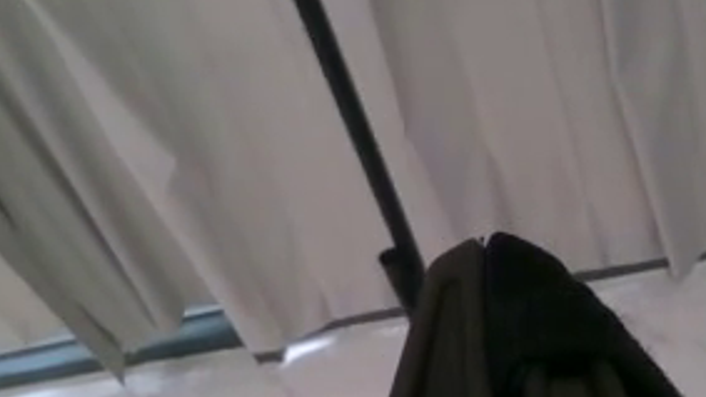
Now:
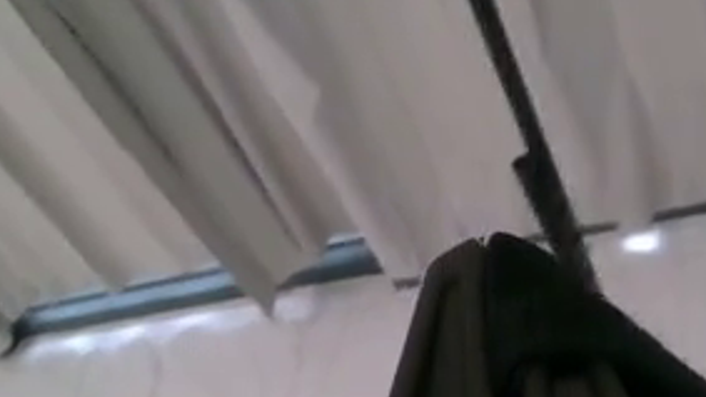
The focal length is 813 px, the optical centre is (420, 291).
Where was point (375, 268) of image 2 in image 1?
[234, 341]
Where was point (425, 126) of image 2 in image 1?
[287, 197]
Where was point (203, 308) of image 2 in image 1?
[47, 384]
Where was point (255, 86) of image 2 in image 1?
[108, 153]
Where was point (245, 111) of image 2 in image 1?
[96, 178]
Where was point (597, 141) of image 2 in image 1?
[459, 215]
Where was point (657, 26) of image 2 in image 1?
[515, 107]
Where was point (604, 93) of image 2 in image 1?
[466, 169]
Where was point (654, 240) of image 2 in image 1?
hidden
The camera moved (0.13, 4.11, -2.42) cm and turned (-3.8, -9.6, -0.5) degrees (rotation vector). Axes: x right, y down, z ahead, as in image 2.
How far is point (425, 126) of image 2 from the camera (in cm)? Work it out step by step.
In image 1: (287, 197)
Lens distortion: small
With the camera's turn undone = (287, 197) rotated by (3.8, 9.6, 0.5) degrees = (425, 143)
Disparity in y = 143 - 126 = 17 px
Pixels from centre = 143 - 291 = -148 px
Depth = (focal length · move down - pixels from centre · move ahead) / disparity = (813 · 4.11 - (-148) · (-2.42)) / 17 = (3341.43 - 358.16) / 17 = 2983.27 / 17 = 175.5 cm
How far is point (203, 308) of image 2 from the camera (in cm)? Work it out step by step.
In image 1: (47, 384)
Lens distortion: small
With the camera's turn undone = (47, 384) rotated by (3.8, 9.6, 0.5) degrees = (202, 323)
Disparity in y = 323 - 308 = 15 px
Pixels from centre = 323 - 291 = 32 px
Depth = (focal length · move down - pixels from centre · move ahead) / disparity = (813 · 4.11 - 32 · (-2.42)) / 15 = (3341.43 - (-77.44)) / 15 = 3418.87 / 15 = 227.9 cm
